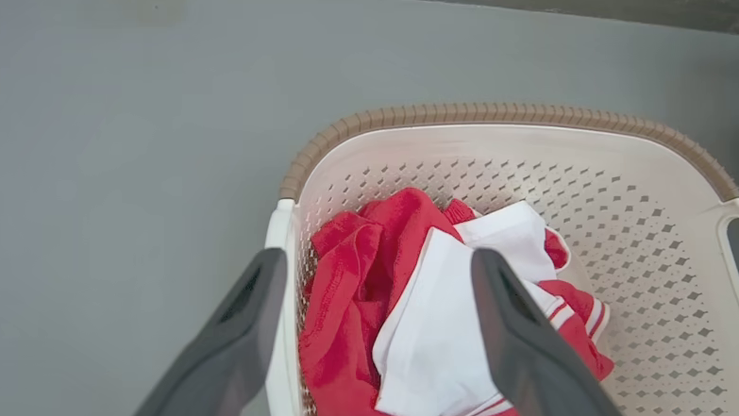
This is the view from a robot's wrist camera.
* **depth order the spot at pixel (145, 24) vs the spot at pixel (56, 302) - farther:** spot at pixel (145, 24)
* **the spot at pixel (434, 134) camera depth (inches):** 11.5
* **depth of the spot at pixel (547, 288) (inches):** 13.3
* **the spot at pixel (590, 213) camera depth (inches):** 13.8
* **the spot at pixel (547, 288) distance from the spot at pixel (56, 302) (inches):** 14.1
* **sensor-to-spot at pixel (228, 191) distance (inches):** 14.9
* **distance the spot at pixel (434, 134) to the spot at pixel (554, 266) (inches):** 6.1
* **the spot at pixel (554, 266) z distance from camera (inches):** 14.2
